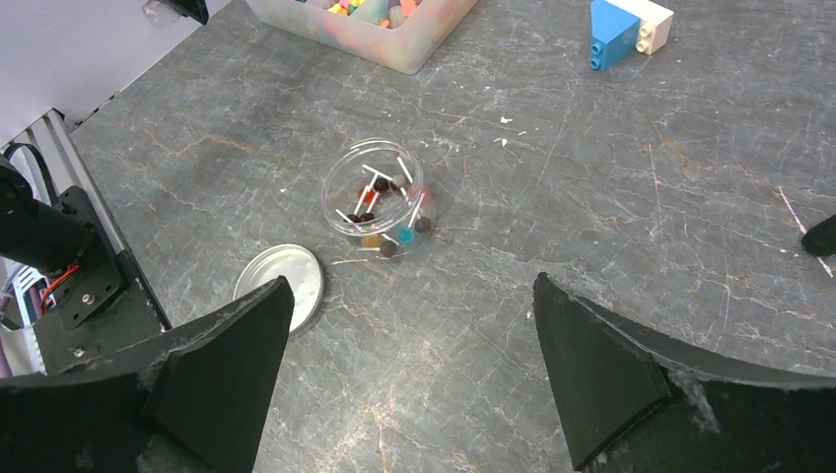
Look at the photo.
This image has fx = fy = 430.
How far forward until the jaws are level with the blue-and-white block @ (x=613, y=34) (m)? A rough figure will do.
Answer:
~0.28 meters
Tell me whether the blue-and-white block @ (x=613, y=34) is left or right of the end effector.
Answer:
right
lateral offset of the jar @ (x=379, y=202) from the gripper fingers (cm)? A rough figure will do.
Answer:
left 3 centimeters
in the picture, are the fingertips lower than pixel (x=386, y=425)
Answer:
no
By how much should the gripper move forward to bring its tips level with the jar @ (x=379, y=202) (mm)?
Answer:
~185 millimeters
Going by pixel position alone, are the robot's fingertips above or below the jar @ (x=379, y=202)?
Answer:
below
